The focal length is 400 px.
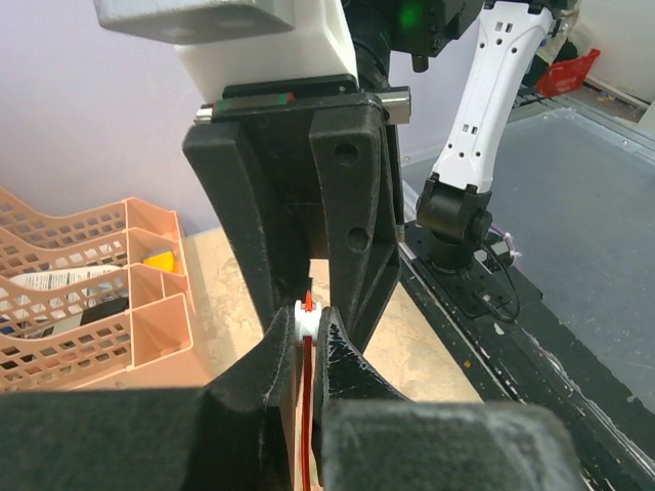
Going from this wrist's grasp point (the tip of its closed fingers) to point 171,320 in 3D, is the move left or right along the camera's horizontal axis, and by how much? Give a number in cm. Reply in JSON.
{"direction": "left", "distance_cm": 19.1}

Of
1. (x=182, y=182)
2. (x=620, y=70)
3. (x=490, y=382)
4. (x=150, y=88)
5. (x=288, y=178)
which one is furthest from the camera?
(x=620, y=70)

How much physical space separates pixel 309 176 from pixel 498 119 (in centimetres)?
36.0

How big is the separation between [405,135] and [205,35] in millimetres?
707

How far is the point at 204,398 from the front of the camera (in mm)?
38

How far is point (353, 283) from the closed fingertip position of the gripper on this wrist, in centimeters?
2.0

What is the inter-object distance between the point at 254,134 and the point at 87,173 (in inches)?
23.01

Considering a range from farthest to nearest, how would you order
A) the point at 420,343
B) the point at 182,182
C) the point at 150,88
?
the point at 182,182 → the point at 150,88 → the point at 420,343

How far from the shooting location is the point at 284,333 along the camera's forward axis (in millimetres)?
114

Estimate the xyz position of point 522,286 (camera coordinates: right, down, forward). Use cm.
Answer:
(26.1, 5.2, 54.4)

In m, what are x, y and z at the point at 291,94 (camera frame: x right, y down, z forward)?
(-0.014, -0.053, 0.137)

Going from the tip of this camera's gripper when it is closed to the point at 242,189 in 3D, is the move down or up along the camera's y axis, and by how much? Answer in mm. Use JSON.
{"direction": "up", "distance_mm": 46}

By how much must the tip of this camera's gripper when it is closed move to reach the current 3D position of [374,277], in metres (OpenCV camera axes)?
(0.026, -0.012, 0.029)

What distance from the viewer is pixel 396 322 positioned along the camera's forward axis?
53.0 centimetres

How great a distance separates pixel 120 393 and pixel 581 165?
86.6 centimetres

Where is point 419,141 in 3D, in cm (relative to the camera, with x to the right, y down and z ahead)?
(17.5, -21.7, 80.3)

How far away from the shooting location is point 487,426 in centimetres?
3.1

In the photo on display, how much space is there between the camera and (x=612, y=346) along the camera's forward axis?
1.547 feet

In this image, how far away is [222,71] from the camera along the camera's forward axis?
0.136 meters

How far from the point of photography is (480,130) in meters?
0.441

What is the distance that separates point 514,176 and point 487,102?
336 millimetres

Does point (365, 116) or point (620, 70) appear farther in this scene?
point (620, 70)

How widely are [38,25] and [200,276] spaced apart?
1.234 feet

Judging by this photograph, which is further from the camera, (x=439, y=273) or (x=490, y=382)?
(x=439, y=273)

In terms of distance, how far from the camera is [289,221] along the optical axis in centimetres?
17.6

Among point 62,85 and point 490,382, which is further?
point 62,85

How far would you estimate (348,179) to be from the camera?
0.133 metres
